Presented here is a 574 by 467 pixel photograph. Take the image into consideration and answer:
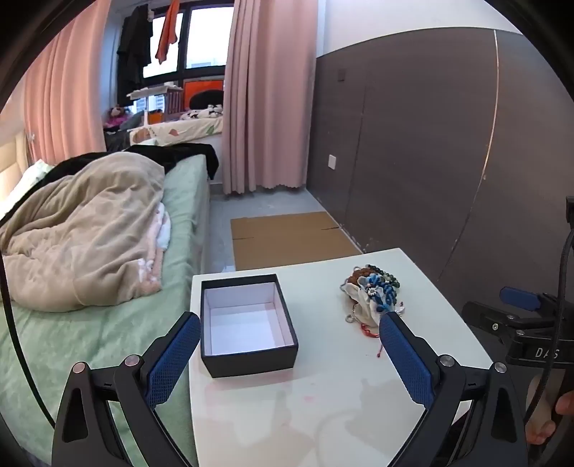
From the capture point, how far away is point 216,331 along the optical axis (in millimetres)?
281

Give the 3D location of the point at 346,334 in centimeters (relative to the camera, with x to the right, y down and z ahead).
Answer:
(8.2, 12.1, 29.3)

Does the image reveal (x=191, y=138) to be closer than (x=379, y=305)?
No

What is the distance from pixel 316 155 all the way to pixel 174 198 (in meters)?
1.260

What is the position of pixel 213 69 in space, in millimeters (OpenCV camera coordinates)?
(-825, -1974, 1722)

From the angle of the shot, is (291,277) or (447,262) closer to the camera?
(291,277)

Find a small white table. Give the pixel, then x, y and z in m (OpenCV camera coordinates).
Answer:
(323,395), at (0.041, 0.172, 0.218)

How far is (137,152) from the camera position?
0.874 metres

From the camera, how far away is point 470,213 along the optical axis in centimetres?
52.8

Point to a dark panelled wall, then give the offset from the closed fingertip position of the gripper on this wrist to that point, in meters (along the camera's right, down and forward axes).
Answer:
(431,144), offset (0.531, -0.428, 0.500)

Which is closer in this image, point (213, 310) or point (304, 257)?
point (213, 310)

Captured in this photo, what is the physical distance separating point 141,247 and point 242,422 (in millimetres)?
371

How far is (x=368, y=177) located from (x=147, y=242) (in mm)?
1029

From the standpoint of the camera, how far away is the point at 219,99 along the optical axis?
1378 millimetres

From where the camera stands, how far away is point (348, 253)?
3.869 ft

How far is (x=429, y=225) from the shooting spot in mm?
717

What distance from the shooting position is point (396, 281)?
37.0cm

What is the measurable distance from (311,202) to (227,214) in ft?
2.132

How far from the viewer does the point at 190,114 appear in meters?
1.423
